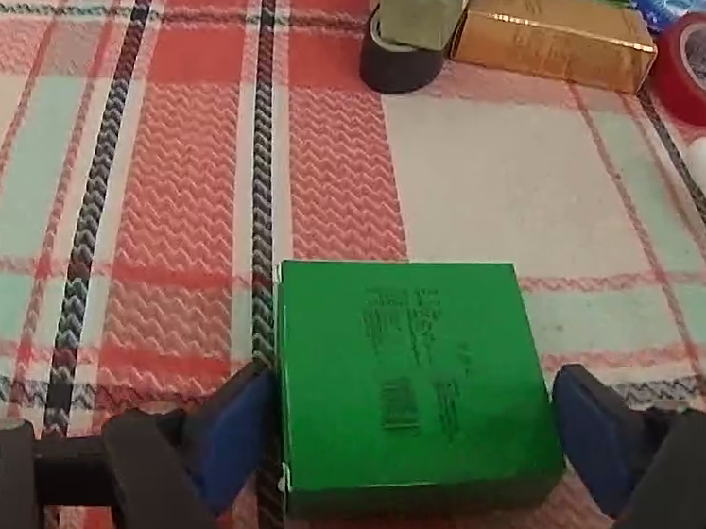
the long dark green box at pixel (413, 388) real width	5 cm
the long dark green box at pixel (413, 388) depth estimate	14 cm
